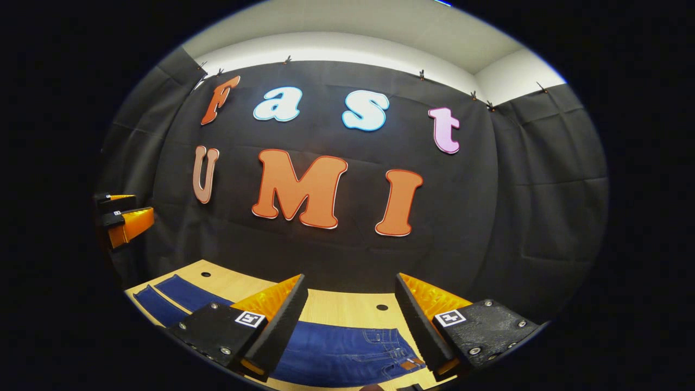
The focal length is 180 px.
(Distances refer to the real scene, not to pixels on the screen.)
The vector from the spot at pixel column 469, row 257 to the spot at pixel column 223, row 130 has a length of 147 centimetres.
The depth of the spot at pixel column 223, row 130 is 59 centimetres.
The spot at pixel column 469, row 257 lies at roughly 77 centimetres from the camera.
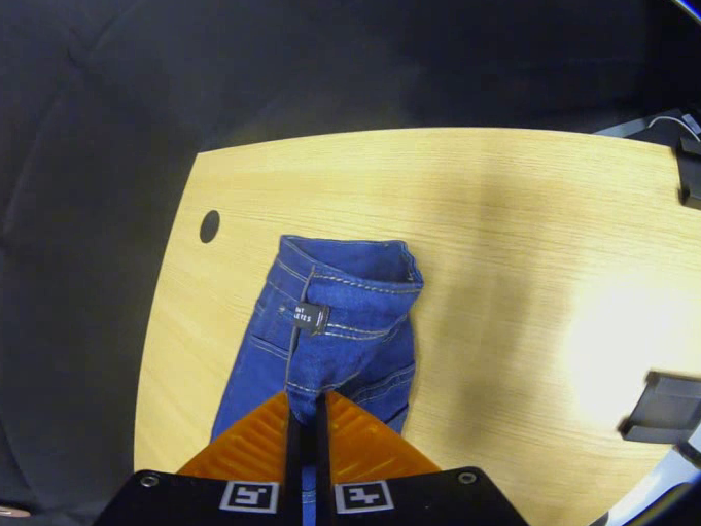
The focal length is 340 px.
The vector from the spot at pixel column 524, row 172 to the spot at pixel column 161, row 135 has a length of 58 centimetres.
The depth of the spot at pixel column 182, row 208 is 55 centimetres.
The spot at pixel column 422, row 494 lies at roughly 6 centimetres from the camera.
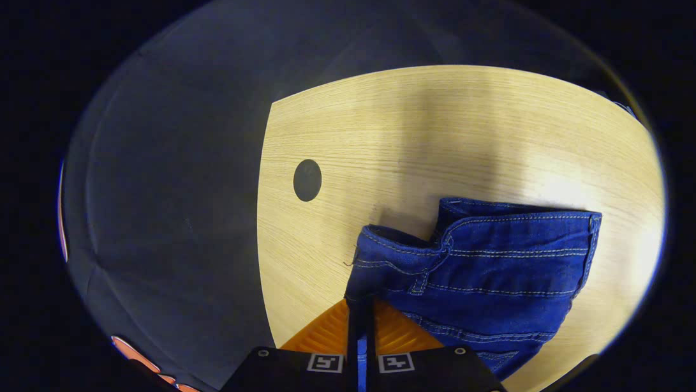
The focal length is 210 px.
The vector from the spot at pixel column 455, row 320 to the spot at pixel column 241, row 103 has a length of 42 centimetres.
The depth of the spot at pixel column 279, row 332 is 35 centimetres.
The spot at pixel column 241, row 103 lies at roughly 28 centimetres from the camera.
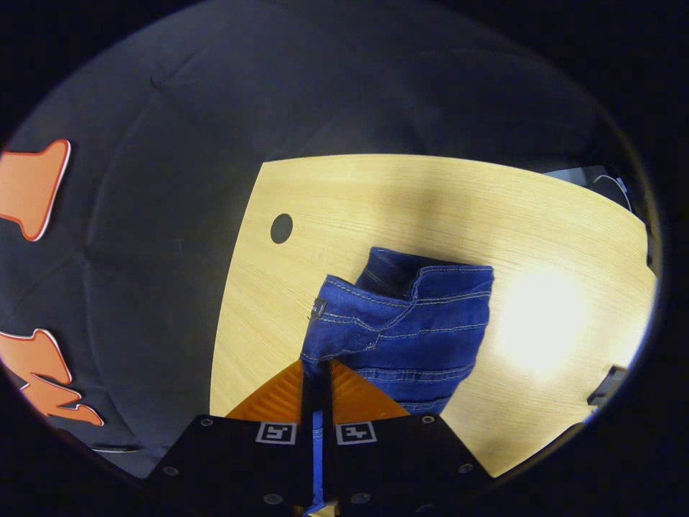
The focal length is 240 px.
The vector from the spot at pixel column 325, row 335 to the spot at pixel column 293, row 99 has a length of 53 centimetres.
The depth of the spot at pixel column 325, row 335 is 13 centimetres.
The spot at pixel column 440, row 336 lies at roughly 18 centimetres from the camera.
